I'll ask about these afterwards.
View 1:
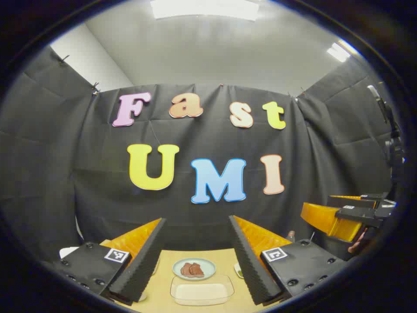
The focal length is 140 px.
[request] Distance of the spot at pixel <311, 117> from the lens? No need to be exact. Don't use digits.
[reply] Seventy centimetres
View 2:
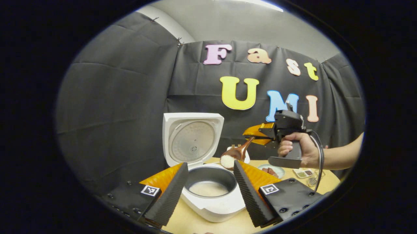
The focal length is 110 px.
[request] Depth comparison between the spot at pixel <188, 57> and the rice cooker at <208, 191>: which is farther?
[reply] The spot at pixel <188, 57>
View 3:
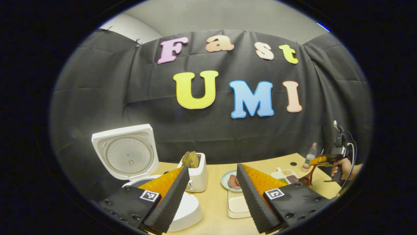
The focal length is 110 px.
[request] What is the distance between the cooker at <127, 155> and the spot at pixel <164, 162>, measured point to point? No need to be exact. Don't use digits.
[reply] Sixty-four centimetres
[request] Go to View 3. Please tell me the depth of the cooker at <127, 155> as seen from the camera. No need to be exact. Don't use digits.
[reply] Thirty-one centimetres
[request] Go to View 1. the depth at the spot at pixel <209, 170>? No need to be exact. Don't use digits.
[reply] Eighty-eight centimetres
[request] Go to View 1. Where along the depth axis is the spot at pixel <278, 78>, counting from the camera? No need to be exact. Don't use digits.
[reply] One hundred ninety-nine centimetres
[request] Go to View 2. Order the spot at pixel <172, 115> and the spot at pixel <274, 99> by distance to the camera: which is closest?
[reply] The spot at pixel <172, 115>
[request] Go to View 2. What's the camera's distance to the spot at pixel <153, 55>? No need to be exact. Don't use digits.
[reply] Sixty-seven centimetres
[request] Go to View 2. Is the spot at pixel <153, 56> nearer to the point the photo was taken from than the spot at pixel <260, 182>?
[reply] Nope
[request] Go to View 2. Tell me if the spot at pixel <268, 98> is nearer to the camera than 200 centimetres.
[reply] Yep
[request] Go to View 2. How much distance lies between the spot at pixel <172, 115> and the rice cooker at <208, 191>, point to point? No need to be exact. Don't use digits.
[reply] Thirty-nine centimetres
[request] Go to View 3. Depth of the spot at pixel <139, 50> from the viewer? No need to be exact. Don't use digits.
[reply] Seventy-nine centimetres
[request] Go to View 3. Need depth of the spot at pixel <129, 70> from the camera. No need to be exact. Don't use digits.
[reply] Seventy-nine centimetres
